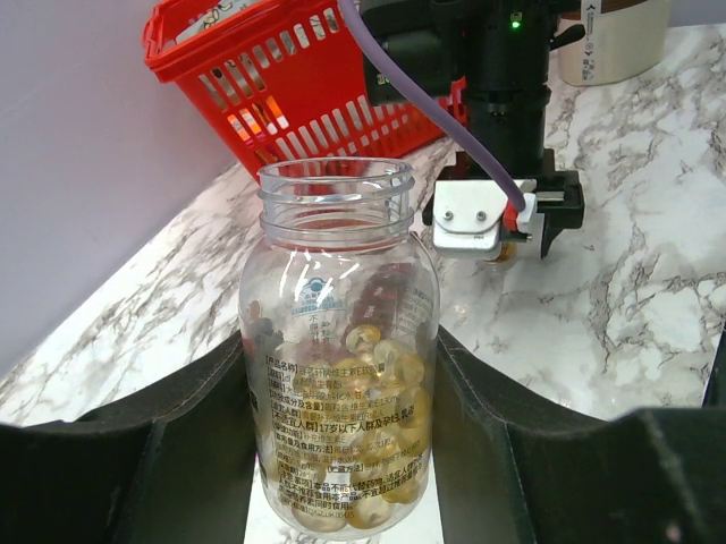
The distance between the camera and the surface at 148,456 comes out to 6.6 centimeters.
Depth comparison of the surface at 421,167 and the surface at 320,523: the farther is the surface at 421,167.
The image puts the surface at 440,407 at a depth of 11.3 centimeters.
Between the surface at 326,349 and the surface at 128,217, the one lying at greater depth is the surface at 128,217.
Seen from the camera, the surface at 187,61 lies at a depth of 41.7 centimeters.
